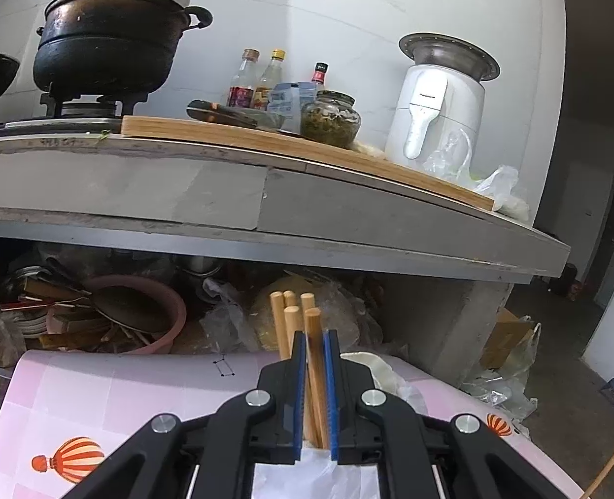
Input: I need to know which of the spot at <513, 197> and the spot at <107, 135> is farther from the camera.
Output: the spot at <513, 197>
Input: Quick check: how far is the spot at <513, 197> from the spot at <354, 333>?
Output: 43 cm
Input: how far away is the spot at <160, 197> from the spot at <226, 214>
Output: 6 cm
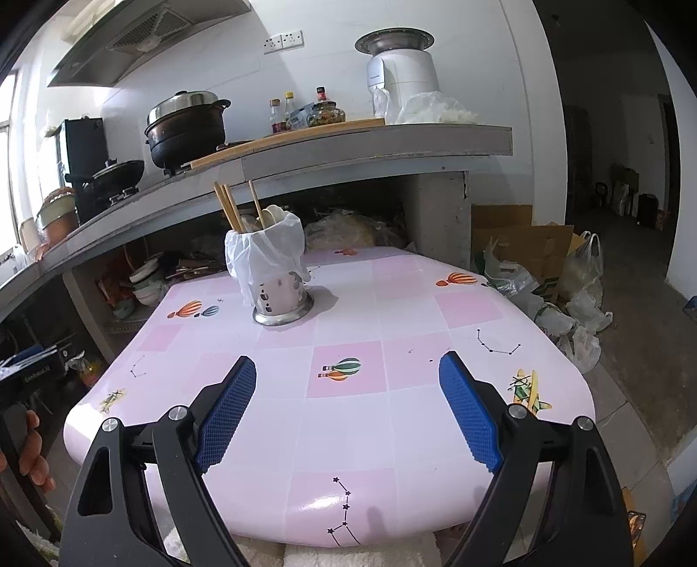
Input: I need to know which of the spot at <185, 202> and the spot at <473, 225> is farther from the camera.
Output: the spot at <473, 225>
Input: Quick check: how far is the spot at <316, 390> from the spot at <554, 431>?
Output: 29 cm
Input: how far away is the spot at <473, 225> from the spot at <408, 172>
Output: 71 cm
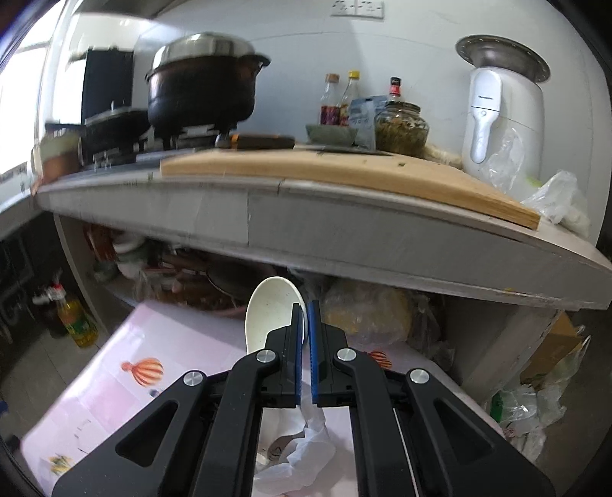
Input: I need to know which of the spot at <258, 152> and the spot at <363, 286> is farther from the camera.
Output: the spot at <363, 286>
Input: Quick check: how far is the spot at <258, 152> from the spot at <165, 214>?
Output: 14 cm
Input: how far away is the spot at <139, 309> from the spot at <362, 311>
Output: 47 cm
